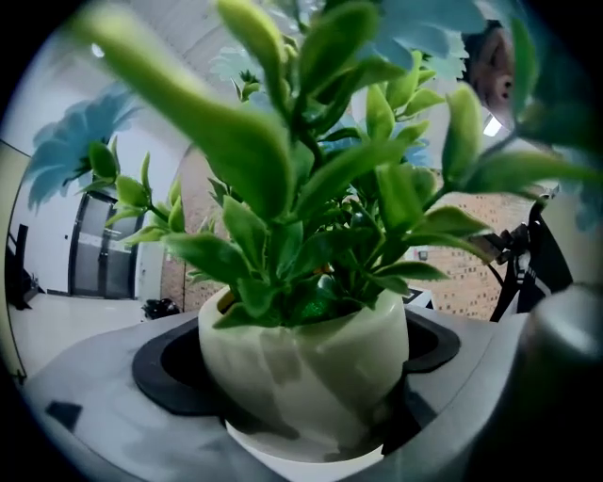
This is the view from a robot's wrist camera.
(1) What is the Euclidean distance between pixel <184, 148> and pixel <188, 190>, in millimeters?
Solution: 2681 mm.
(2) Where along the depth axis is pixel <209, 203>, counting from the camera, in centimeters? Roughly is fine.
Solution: 240 cm.
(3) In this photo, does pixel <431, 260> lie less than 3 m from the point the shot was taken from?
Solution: Yep.
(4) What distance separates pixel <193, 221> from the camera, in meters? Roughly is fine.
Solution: 2.48 m.
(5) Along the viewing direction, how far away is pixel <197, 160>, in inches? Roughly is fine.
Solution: 123 in.
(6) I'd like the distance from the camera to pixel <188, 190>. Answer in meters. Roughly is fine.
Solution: 2.86 m.
